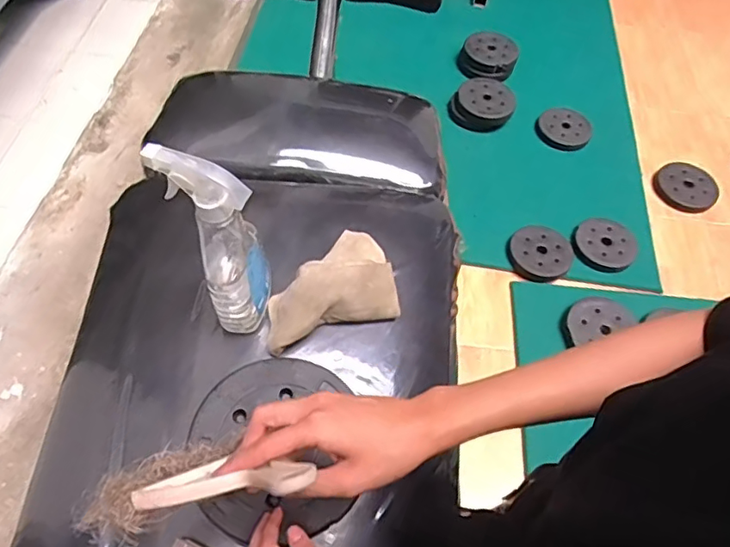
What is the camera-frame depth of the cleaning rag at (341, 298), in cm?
62.3
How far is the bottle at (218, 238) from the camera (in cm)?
53.3
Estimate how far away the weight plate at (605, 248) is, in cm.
157.1
